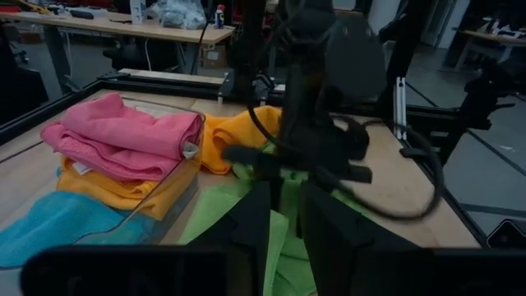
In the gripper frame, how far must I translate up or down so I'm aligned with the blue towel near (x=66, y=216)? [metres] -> The up/down offset of the blue towel near (x=66, y=216) from the tool axis, in the gripper's frame, is 0.094 metres down.
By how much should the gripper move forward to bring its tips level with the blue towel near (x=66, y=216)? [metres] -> Something like 0.123 metres.
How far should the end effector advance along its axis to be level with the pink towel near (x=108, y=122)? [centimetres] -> 19.4 centimetres along the approach axis.
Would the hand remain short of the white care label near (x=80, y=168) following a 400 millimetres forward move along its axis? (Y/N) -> N
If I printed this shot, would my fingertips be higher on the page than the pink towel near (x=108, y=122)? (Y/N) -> N.
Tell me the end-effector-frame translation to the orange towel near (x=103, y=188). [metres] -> Using the gripper's own axes, the move from the fingertips to the orange towel near (x=103, y=188) is 0.193 metres to the left, 0.087 metres down and 0.167 metres forward.
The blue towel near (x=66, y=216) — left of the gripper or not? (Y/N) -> Y
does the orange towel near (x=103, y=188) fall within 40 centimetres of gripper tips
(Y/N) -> Y
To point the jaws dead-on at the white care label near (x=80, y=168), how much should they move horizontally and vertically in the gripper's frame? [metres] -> Move the gripper 0.221 metres to the left and 0.067 metres down.
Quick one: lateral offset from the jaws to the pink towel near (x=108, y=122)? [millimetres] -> About 187 millimetres to the left, I think.
